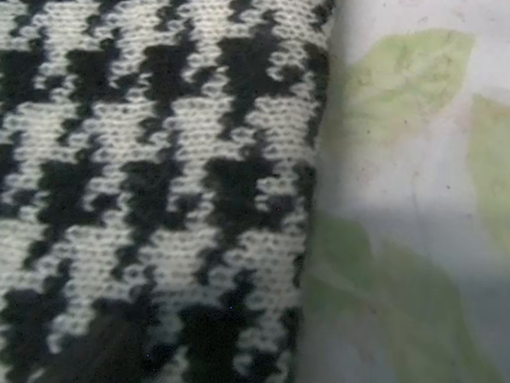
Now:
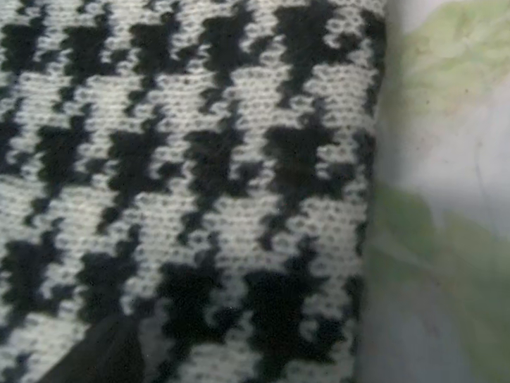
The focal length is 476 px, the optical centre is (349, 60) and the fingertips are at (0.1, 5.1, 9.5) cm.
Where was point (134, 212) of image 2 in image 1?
[64, 246]
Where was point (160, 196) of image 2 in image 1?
[93, 229]
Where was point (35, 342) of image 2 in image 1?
out of view
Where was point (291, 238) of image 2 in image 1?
[228, 271]
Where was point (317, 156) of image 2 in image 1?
[257, 188]
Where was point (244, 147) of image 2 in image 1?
[183, 179]
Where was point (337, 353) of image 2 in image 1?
out of view
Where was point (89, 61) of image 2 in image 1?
[20, 87]
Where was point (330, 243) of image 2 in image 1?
[267, 276]
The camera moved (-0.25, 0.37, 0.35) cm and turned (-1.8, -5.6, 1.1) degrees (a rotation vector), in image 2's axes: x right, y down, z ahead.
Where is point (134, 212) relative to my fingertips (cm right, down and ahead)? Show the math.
Same point in image 1: (64, 246)
Lens distortion: small, but non-square pixels can throw off triangulation
Estimated depth ≈ 11.0 cm
Right of the camera ≈ -5.0 cm
Down from the camera ≈ 3.3 cm
From the fingertips = (right, down, depth) - fingertips = (-5.0, 3.3, 11.0) - (0.1, 5.1, 9.5) = (-5.1, -1.8, 1.5) cm
Between the fingers? no
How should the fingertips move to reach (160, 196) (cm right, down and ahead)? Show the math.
Same point in image 1: (93, 229)
Lens distortion: small, but non-square pixels can throw off triangulation
Estimated depth ≈ 11.0 cm
Right of the camera ≈ -4.4 cm
Down from the camera ≈ 2.9 cm
From the fingertips = (right, down, depth) - fingertips = (-4.4, 2.9, 11.0) - (0.1, 5.1, 9.5) = (-4.5, -2.2, 1.5) cm
Between the fingers? no
